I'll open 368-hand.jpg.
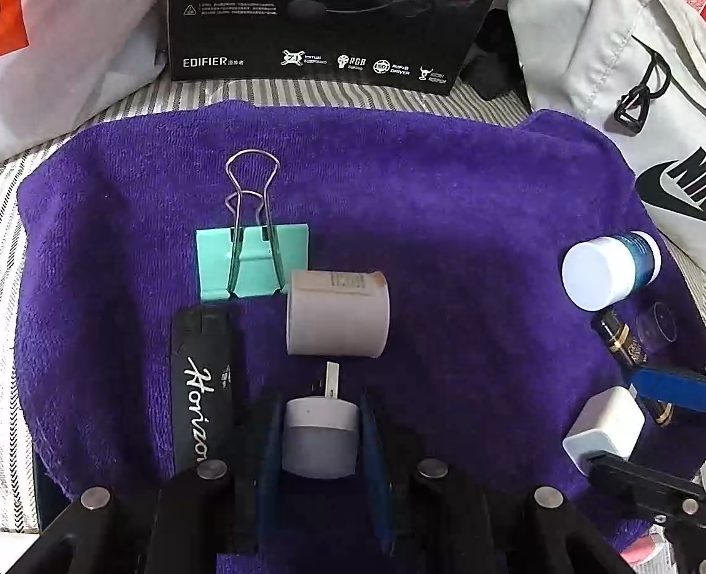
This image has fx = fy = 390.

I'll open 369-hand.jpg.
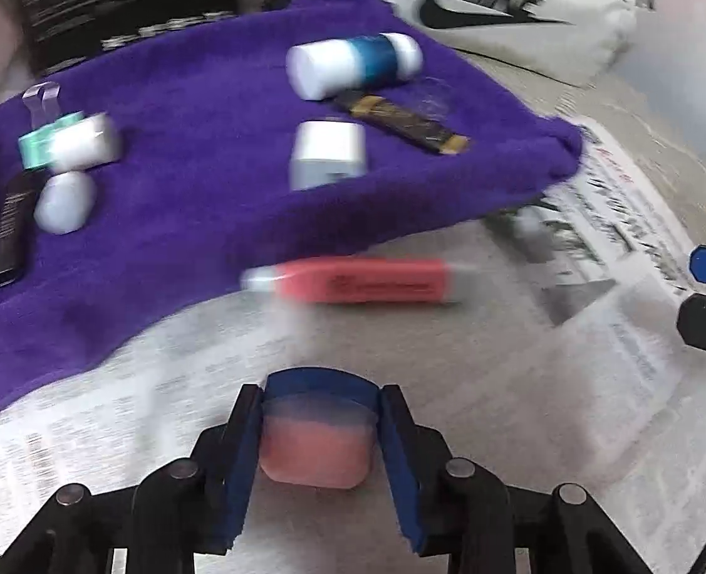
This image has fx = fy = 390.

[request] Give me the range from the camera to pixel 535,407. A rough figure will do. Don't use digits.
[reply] one hundred thirty-two millimetres
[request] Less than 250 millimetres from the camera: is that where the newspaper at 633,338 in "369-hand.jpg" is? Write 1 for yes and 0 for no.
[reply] 1
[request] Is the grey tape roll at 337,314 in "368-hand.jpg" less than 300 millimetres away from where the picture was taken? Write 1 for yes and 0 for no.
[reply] 1
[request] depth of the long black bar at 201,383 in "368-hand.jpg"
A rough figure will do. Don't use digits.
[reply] one hundred eleven millimetres
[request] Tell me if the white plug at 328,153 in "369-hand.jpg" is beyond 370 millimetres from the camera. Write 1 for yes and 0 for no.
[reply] 0
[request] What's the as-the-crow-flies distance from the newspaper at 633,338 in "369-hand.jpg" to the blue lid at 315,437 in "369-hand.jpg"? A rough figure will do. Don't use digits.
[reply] one hundred fifty-eight millimetres
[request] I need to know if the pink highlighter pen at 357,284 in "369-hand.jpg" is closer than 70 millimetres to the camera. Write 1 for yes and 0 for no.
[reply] 0
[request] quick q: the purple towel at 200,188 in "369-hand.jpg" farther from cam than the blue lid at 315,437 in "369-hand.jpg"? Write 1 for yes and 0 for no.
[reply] 1
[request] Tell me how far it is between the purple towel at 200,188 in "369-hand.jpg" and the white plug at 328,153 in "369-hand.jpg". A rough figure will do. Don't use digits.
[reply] sixty-six millimetres
